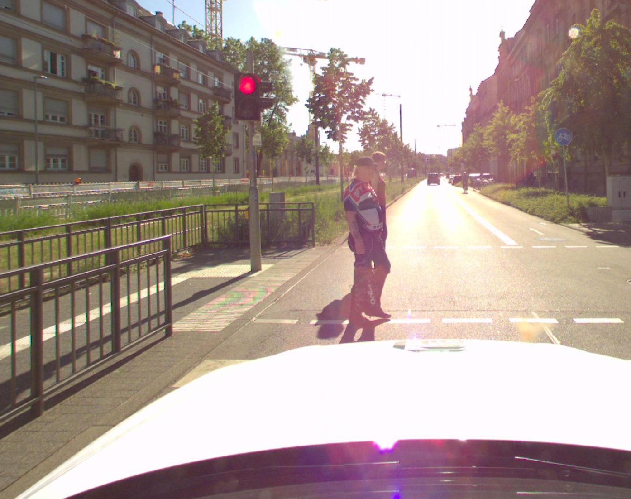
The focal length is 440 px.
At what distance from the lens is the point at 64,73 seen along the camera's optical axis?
111ft

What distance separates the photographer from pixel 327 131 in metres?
16.9

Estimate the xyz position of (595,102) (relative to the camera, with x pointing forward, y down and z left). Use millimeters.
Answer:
(12883, -4885, -9616)

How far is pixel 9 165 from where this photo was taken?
3154cm

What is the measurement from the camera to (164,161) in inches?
1787

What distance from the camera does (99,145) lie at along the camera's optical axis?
3731cm

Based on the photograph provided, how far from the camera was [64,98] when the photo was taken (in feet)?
111

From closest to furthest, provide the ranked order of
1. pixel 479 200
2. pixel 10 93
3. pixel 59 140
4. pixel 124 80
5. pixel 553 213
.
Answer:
pixel 553 213
pixel 479 200
pixel 10 93
pixel 59 140
pixel 124 80

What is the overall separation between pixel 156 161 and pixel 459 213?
34296 mm

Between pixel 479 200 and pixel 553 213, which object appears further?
pixel 479 200

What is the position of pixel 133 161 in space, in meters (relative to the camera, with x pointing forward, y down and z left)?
(40.96, -7.59, 14.60)

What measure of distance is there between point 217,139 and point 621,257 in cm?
2479

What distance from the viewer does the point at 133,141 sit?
1638 inches

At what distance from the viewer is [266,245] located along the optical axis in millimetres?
10162

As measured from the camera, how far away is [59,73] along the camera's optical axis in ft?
111

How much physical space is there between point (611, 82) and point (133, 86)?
3807 centimetres

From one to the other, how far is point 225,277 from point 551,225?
973 cm

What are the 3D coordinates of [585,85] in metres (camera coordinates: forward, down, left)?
(13.88, -5.86, -9.99)

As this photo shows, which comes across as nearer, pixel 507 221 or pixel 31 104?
pixel 507 221

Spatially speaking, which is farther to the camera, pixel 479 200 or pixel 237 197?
pixel 237 197

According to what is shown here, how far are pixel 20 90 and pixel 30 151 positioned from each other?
374 cm

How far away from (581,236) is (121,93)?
38.4 m

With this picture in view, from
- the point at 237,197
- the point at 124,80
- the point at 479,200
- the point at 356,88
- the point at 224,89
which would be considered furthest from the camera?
the point at 224,89
